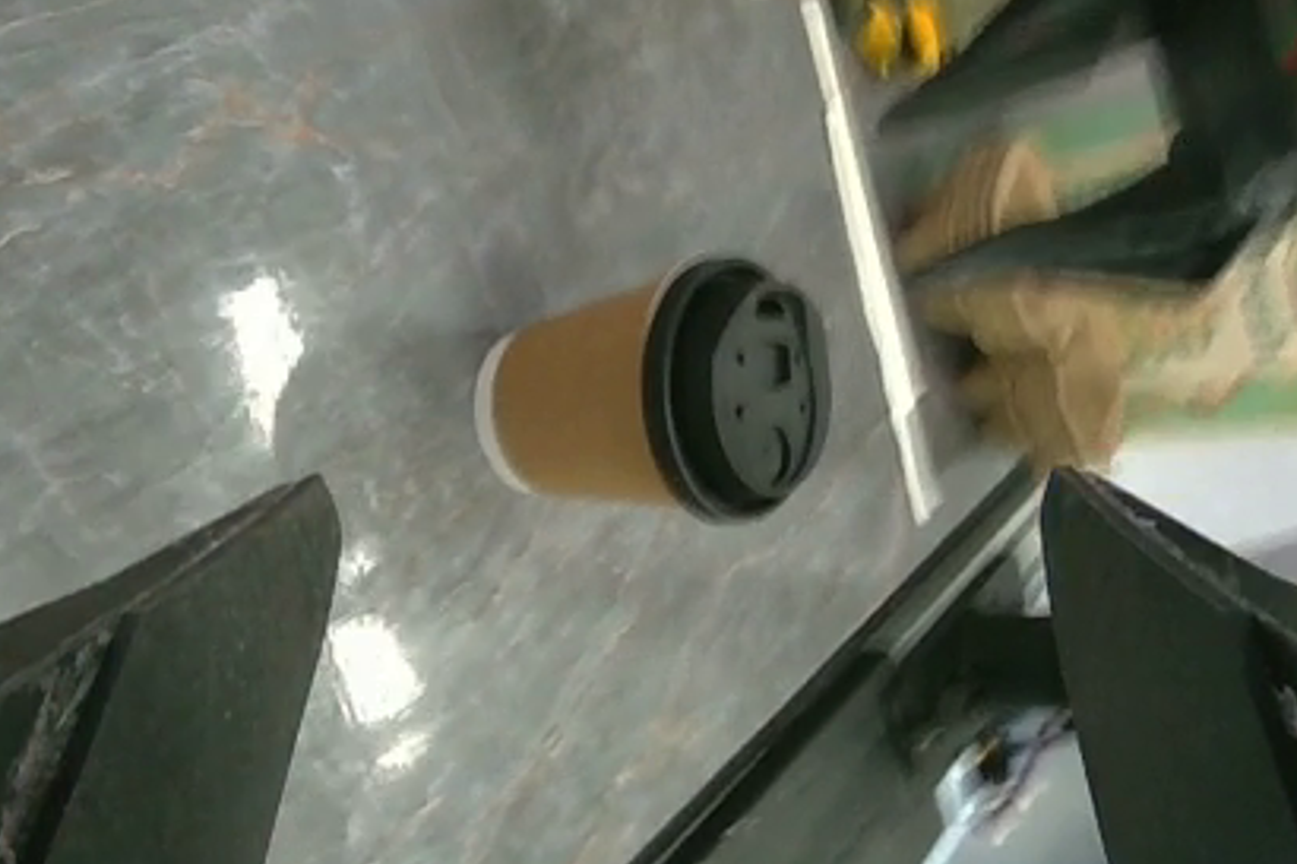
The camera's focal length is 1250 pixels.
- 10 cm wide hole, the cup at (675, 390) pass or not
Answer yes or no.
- Yes
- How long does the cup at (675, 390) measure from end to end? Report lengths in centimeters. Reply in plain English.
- Measured end to end, the cup at (675, 390) is approximately 12.7 cm.
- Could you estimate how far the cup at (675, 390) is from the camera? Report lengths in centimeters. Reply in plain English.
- The camera sees the cup at (675, 390) at a depth of 38.2 cm.
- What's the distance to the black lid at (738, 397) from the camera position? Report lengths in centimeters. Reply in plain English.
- From the viewpoint of this photo, the black lid at (738, 397) is 38.9 cm away.
